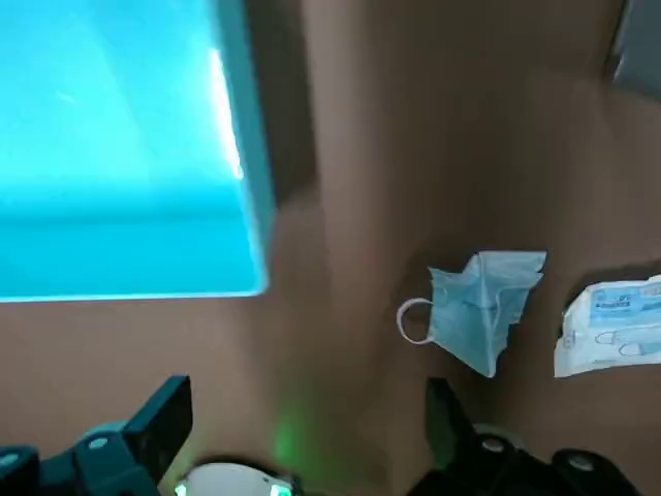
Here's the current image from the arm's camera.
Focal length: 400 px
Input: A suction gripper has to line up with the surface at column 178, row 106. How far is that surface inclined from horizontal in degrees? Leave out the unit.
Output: 1
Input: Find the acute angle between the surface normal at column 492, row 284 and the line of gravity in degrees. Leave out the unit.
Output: 44
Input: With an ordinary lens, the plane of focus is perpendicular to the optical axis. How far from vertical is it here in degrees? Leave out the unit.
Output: 56
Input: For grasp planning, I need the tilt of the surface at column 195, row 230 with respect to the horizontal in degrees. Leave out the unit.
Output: 87
